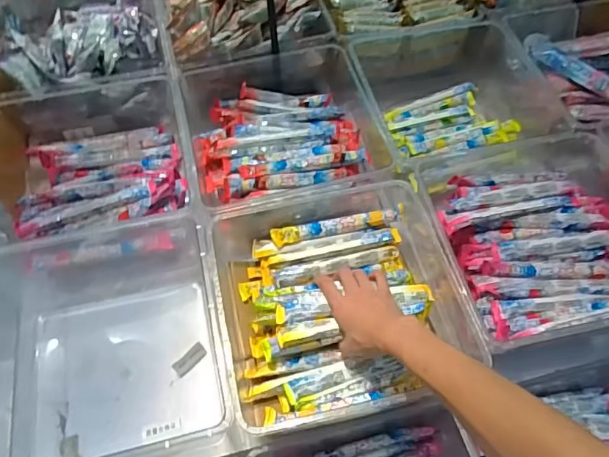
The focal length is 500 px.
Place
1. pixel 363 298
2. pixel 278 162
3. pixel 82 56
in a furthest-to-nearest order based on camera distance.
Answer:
pixel 82 56
pixel 278 162
pixel 363 298

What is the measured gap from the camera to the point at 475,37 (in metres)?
1.057

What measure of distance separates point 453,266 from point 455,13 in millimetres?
556

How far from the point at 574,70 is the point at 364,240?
536 millimetres

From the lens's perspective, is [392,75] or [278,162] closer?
[278,162]

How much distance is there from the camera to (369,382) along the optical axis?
646 millimetres

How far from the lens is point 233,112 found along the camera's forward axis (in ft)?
2.829

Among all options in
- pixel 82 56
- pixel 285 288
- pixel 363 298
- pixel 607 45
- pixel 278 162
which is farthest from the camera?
pixel 607 45

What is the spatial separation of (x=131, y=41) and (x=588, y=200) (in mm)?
832

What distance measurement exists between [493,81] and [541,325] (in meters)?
0.590

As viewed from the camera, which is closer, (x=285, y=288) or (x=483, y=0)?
(x=285, y=288)

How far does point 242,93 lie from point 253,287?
36.0 cm

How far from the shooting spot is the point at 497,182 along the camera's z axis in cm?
78.7

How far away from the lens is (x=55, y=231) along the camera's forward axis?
2.475 ft

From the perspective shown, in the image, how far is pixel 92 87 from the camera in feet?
2.836

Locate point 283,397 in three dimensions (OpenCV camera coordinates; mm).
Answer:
(-27, 221, 651)

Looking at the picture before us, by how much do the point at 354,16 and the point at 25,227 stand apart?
67.1 cm

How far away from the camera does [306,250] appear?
0.743m

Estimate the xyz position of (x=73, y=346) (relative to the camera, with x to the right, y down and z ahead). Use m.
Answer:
(-0.340, 0.174, 0.737)

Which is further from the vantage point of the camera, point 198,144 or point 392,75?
point 392,75

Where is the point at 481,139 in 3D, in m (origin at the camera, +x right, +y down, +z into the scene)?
(0.308, -0.154, 0.871)

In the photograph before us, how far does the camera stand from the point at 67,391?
707mm

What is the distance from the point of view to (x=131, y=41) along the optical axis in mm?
934
